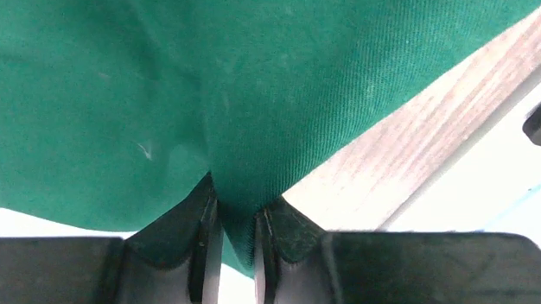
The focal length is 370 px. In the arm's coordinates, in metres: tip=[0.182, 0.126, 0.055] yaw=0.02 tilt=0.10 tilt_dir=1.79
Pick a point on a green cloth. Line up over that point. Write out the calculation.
Green cloth: at (114, 59)
Going straight down, the gripper lands at: (239, 102)
Gap right in the image ≈ -0.054 m
Gap up in the image ≈ 0.026 m
Image right, in the arm's axes = (cos(yaw), sin(yaw)) = (cos(0.02), sin(0.02)) = (1.000, 0.020)
Image up, in the arm's axes = (-sin(yaw), cos(yaw)) = (-0.020, 1.000)
Move = gap right · image right + gap up · image up = -0.054 · (1.000, 0.020) + 0.026 · (-0.020, 1.000) = (-0.055, 0.025) m
Goal = tip + move = (0.182, 0.126) + (-0.055, 0.025) = (0.127, 0.151) m
Length of the move = √((-0.055)² + 0.025²) = 0.060 m
Already lined up (within 0.02 m)? 0.060 ≥ 0.02, so no
